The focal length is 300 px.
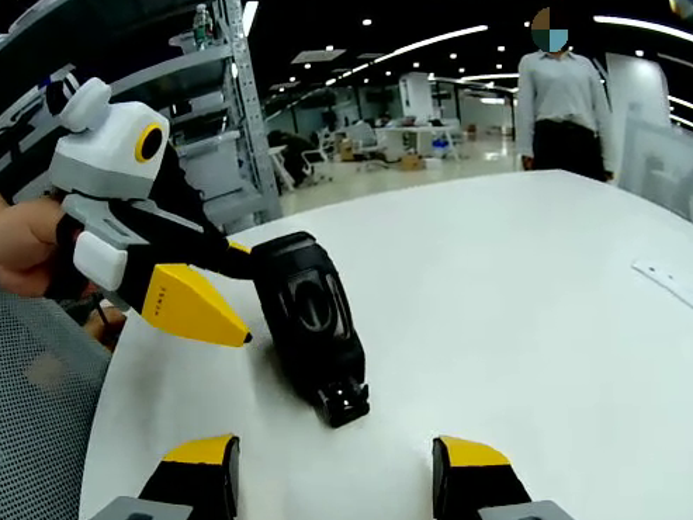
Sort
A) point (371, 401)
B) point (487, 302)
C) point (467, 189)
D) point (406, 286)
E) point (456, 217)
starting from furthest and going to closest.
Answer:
point (467, 189)
point (456, 217)
point (406, 286)
point (487, 302)
point (371, 401)

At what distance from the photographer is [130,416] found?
0.162m

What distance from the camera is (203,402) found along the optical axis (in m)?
0.176

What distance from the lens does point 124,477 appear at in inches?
4.43

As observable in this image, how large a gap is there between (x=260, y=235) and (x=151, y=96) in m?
0.854

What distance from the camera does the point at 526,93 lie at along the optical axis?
3.319 feet

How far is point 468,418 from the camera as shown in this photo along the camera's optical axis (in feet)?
0.447

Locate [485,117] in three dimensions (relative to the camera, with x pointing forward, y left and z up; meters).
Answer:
(4.869, -2.682, 2.825)

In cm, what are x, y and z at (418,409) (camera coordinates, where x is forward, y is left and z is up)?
(15.0, -4.1, -8.3)

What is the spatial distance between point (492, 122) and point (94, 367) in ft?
20.536

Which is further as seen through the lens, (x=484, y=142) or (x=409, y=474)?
(x=484, y=142)

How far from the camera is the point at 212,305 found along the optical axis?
11.3 centimetres

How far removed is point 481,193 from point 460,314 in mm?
384

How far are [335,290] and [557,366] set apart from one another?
0.155 m

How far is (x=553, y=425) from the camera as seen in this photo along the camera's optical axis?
0.117 m

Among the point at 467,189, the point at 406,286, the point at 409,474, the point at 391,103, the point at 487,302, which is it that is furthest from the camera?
the point at 391,103

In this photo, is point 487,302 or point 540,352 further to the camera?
point 487,302

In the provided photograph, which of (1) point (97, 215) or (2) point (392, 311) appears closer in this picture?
(1) point (97, 215)

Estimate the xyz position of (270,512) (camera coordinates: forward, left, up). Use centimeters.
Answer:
(10.1, 3.6, -11.9)

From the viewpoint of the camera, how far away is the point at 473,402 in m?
0.145

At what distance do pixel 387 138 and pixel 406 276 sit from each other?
4829 millimetres

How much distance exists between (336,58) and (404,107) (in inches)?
63.92

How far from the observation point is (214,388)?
188mm
